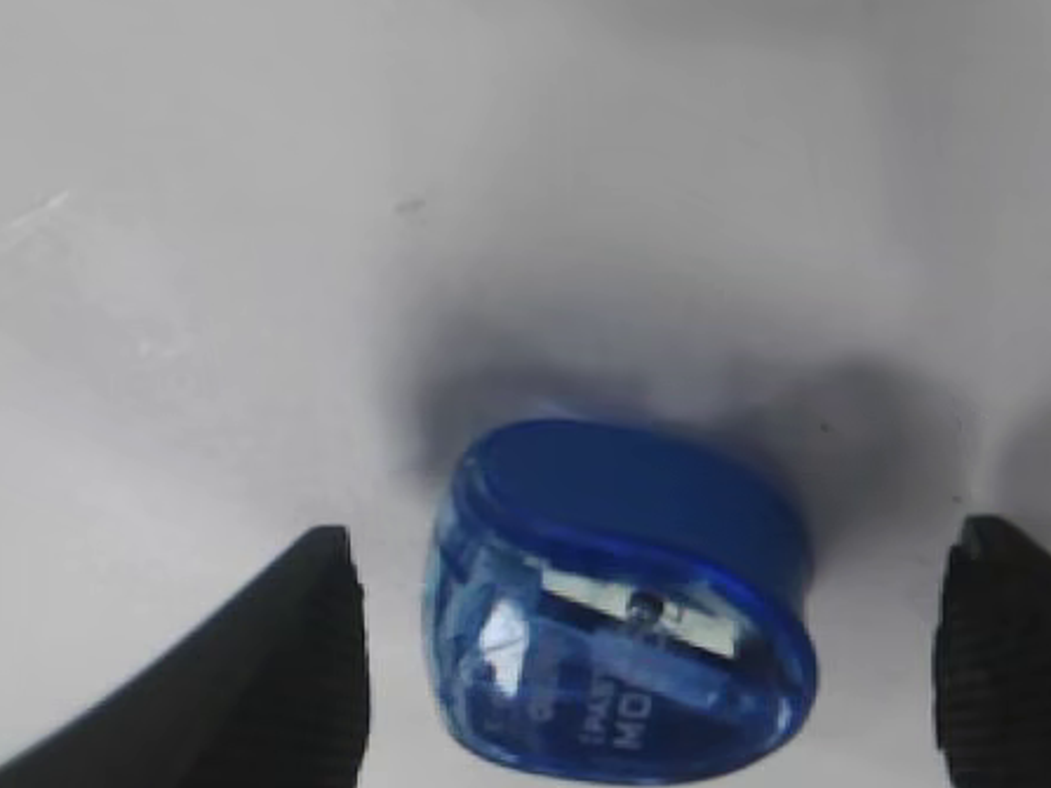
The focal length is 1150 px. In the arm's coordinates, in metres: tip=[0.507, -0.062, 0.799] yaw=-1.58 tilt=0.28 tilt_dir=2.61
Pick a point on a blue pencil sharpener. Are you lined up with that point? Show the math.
Blue pencil sharpener: at (614, 608)
Spot straight below the gripper: (644, 554)
Error right in the image: about -0.002 m
Error up in the image: about 0.003 m
Image right, in the arm's axes = (cos(yaw), sin(yaw)) = (cos(-1.58), sin(-1.58)) = (-0.009, -1.000)
Image up, in the arm's axes = (-sin(yaw), cos(yaw)) = (1.000, -0.009)
Move = error right * image right + error up * image up = -0.002 * (-0.009, -1.000) + 0.003 * (1.000, -0.009) = (0.003, 0.002) m
Goal = tip + move = (0.507, -0.062) + (0.003, 0.002) = (0.510, -0.060) m
Distance to move = sqrt(0.003^2 + 0.002^2) = 0.004 m
Lined up (within 0.02 m)? 0.004 < 0.02, so yes
